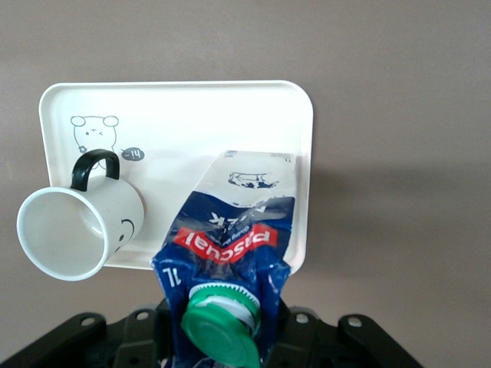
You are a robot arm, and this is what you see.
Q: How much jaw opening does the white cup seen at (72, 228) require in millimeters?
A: approx. 80 mm
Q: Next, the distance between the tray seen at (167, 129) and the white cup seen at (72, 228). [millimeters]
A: approx. 160 mm
